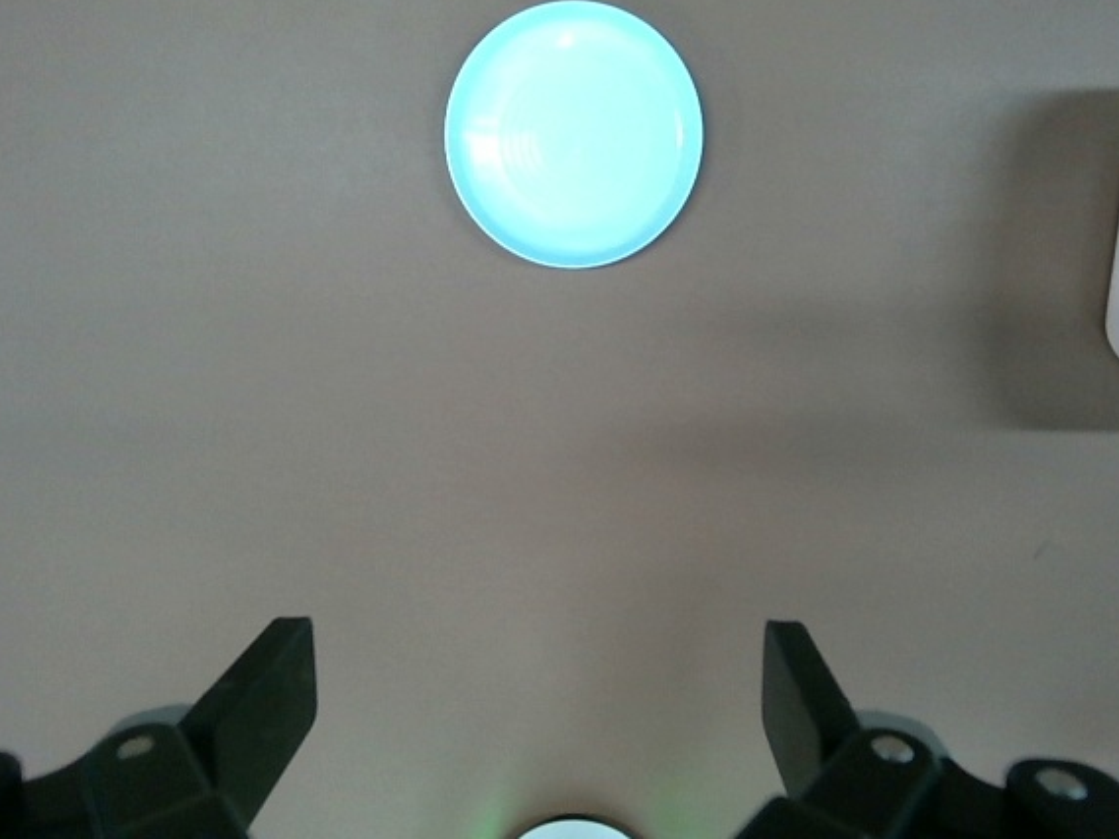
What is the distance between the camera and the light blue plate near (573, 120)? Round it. 56 centimetres
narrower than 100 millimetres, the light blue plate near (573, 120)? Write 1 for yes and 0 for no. 0
